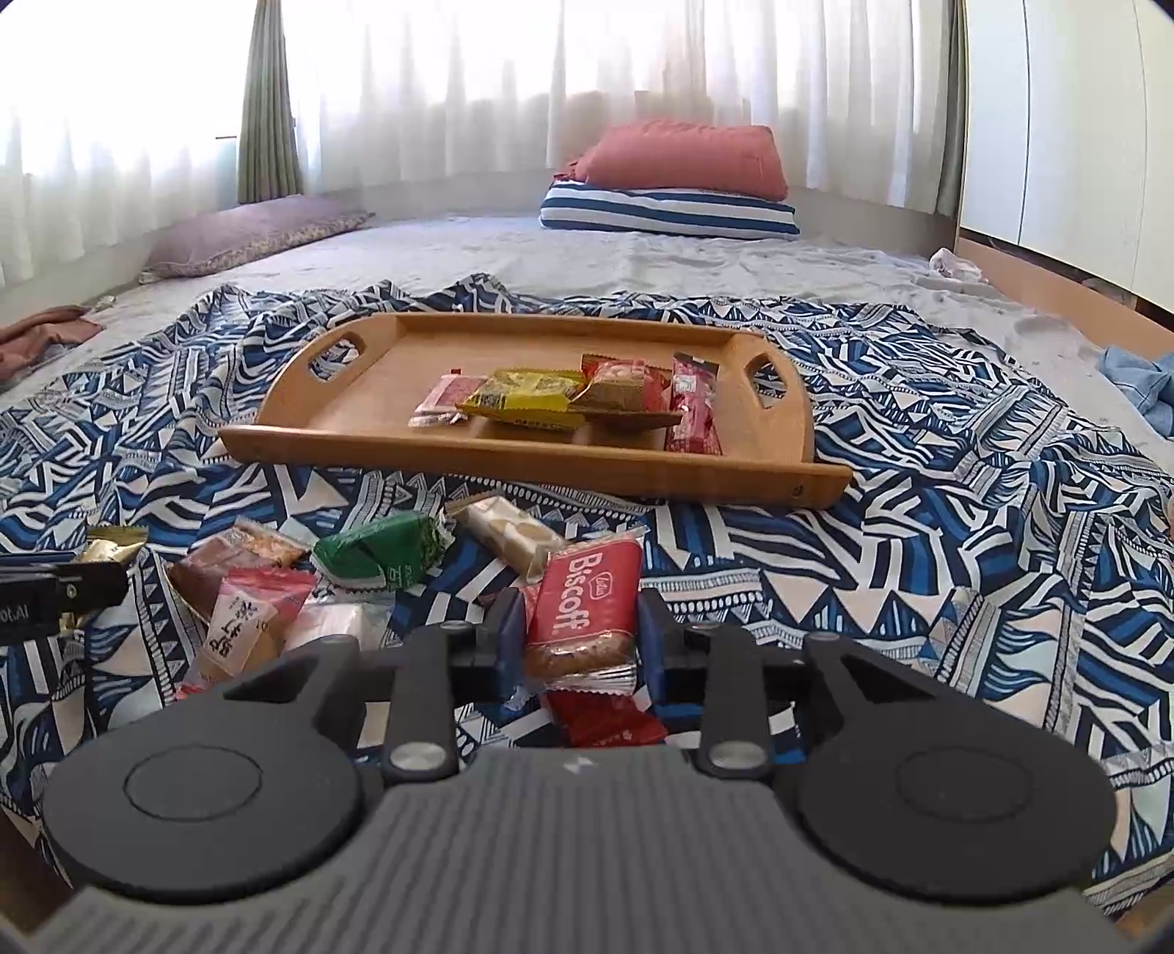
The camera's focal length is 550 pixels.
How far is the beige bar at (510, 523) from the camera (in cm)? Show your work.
Physical size ≈ 2.3 cm
Edge pixels: (490, 548), (522, 510)
Size in pixels = √((522 − 490)² + (548 − 510)²) = 50 px
Depth = focal length × physical size / size in pixels = 550 × 2.3 / 50 = 25.3 cm
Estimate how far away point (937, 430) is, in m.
0.353
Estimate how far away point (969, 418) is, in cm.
37.7
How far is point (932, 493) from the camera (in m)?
0.291
